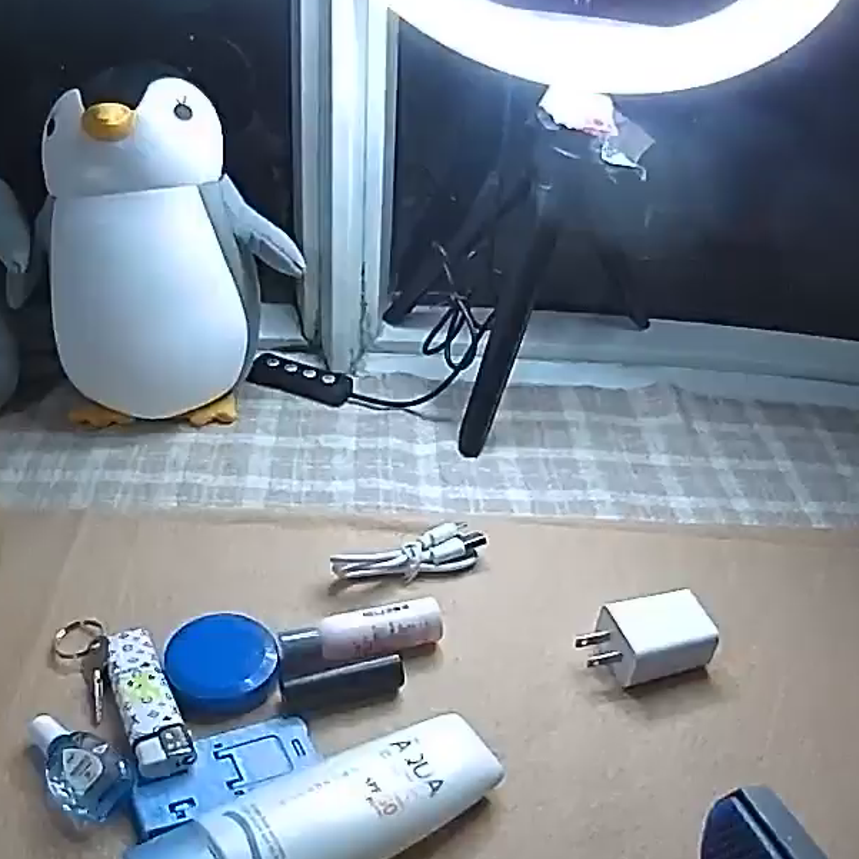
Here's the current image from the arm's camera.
### Which side of the frame, right or left, would you cut away to lose the white charger plug while keeping the patterned lighter?
right

### If the white charger plug and the small blue bottle at (76, 772) swapped places, which one would move leftward in the picture, the white charger plug or the small blue bottle at (76, 772)?
the white charger plug

### If the robot collected items in top-down order as shown in the photo, which of the white charger plug or the small blue bottle at (76, 772) would be collected later?
the small blue bottle

